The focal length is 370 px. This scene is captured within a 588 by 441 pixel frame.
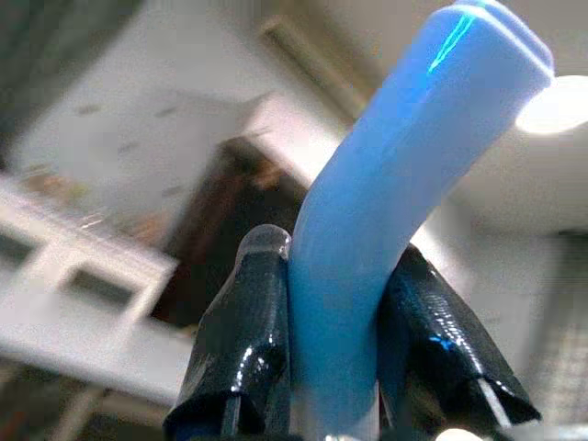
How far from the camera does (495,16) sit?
6.4 cm

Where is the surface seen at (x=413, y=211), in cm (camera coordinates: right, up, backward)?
(2.2, 0.1, -6.8)

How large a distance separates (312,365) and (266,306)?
2.3 centimetres

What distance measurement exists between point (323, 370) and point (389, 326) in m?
0.02

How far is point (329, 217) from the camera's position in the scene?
0.07 metres

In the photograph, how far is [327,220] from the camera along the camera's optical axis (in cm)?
6.8

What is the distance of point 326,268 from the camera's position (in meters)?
0.07

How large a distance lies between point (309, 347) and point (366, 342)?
0.01 metres

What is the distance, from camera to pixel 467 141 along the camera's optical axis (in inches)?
2.61

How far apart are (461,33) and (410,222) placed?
0.109 feet

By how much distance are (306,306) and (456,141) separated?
41 mm

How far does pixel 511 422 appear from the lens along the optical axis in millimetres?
61

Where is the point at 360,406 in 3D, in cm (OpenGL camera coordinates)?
(1.4, -4.0, -7.8)

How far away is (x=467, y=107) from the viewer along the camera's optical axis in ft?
0.21

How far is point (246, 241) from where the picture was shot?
85 millimetres

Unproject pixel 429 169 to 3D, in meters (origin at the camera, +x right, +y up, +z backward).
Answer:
(0.024, 0.008, -0.066)

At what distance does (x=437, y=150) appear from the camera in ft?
0.21
